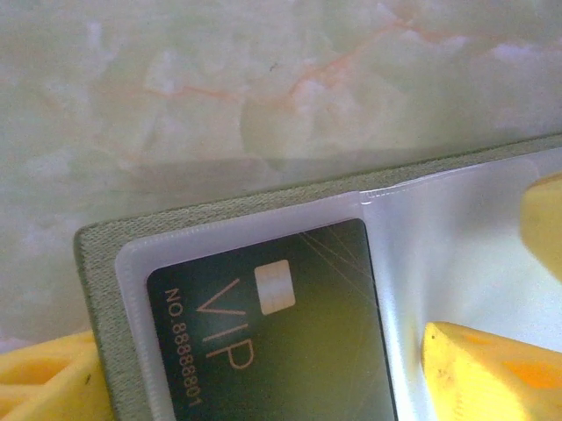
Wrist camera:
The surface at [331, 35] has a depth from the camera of 9.9 cm.
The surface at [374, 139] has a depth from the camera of 10.2 cm.
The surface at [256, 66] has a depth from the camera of 9.6 cm.
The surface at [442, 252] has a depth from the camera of 10.2 cm.
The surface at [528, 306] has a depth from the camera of 11.0 cm.
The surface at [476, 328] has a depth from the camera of 10.6 cm.
